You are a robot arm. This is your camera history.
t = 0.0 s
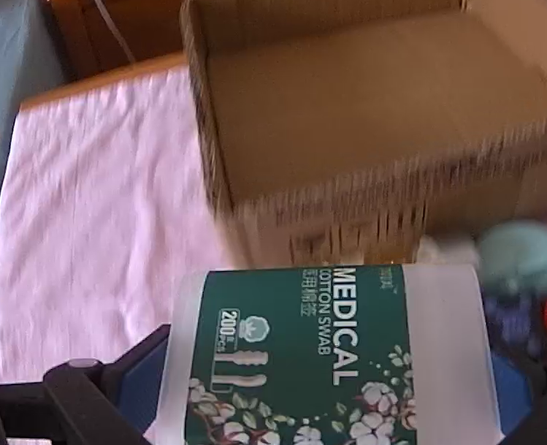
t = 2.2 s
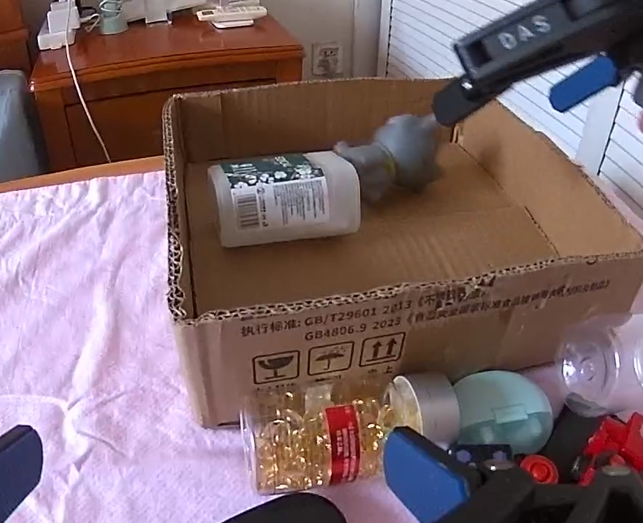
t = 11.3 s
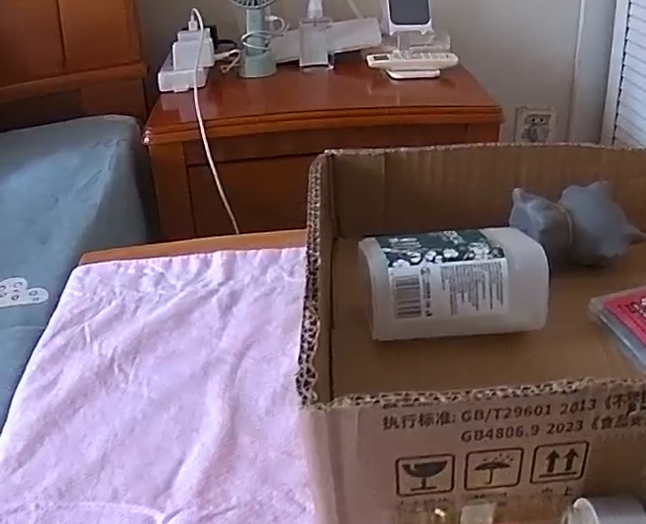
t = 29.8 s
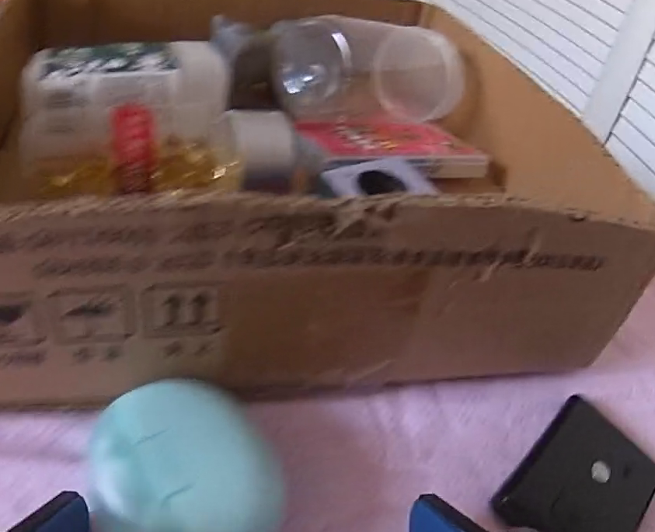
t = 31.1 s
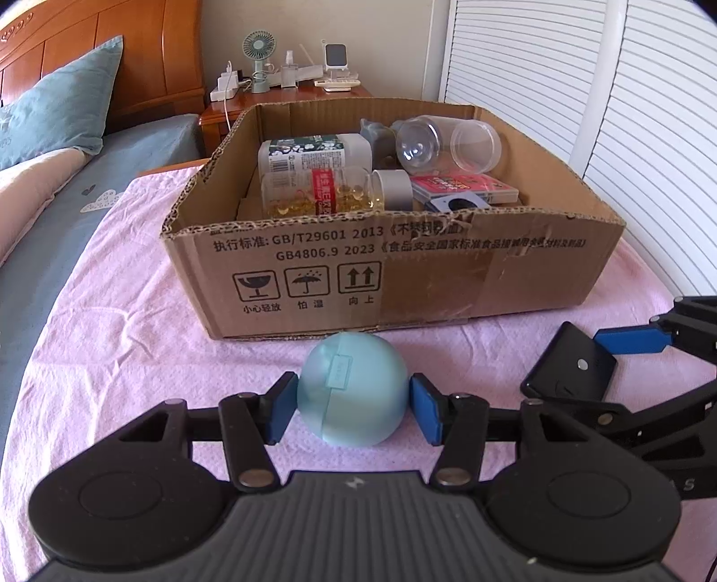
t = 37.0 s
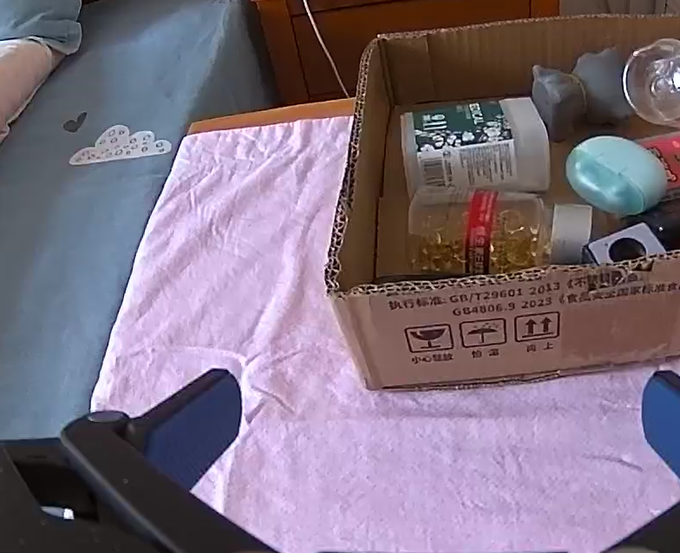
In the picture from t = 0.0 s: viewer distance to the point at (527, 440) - 2.7 in
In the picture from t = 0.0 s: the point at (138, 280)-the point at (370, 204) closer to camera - the point at (370, 204)
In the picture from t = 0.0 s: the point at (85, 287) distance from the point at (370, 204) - 6.9 in
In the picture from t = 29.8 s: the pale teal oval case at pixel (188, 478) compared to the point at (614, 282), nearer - the pale teal oval case at pixel (188, 478)
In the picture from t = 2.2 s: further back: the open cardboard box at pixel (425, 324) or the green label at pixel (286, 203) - the green label
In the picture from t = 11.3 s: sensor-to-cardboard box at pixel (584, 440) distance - 9.1 in
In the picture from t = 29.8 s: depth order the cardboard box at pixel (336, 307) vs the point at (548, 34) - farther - the point at (548, 34)
